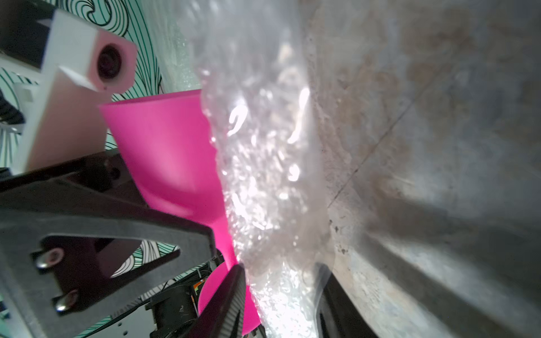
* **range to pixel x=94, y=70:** 0.10 m
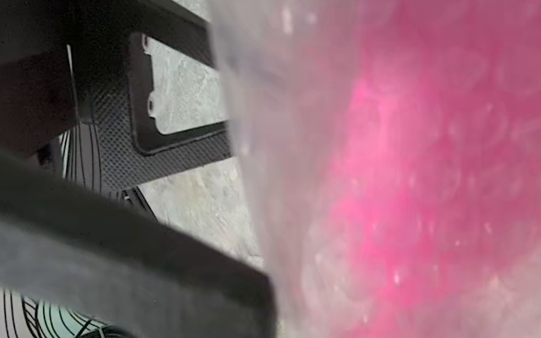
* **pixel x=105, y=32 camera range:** 0.13 m
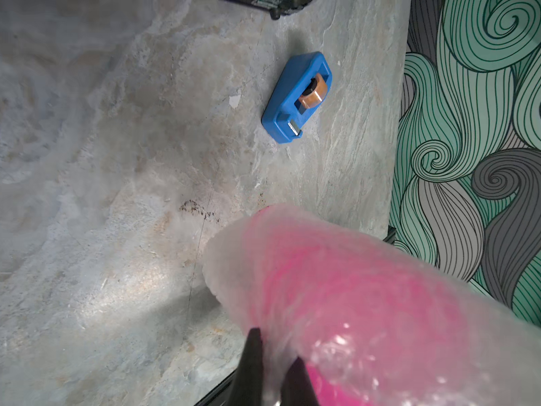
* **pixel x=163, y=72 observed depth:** 0.23 m
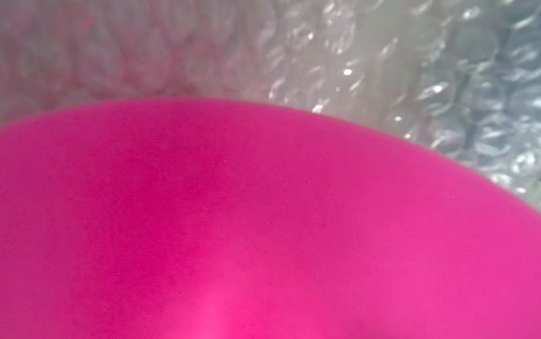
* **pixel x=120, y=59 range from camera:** 0.07 m
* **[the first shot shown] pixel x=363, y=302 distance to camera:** 0.10 m
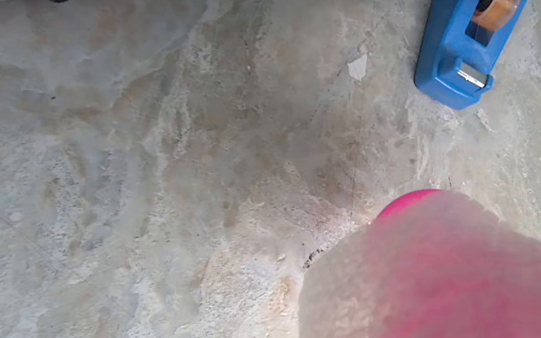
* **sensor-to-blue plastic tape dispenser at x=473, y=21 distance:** 0.29 m
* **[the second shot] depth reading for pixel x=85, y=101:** 0.13 m
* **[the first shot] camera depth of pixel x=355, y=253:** 0.09 m
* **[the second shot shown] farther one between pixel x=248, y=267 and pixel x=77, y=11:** pixel x=77, y=11
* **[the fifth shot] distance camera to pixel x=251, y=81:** 0.30 m
